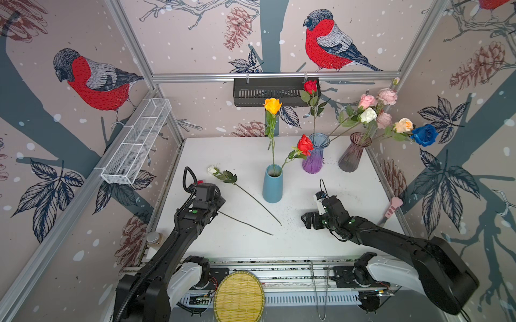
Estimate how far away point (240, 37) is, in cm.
86.5
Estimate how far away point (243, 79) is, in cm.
94.7
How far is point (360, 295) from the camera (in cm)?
71.2
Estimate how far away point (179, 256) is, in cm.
49.7
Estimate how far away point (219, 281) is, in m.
0.730
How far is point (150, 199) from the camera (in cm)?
97.5
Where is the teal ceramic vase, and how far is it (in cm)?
(272, 193), 94.4 cm
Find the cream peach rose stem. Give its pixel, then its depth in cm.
(400, 130), 69.1 cm
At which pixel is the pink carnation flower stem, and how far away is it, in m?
(384, 120), 0.863 m
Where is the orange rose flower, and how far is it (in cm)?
(271, 105), 73.3 cm
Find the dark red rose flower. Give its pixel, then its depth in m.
(309, 94), 0.869 m
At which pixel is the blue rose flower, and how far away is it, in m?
(425, 135), 0.642 m
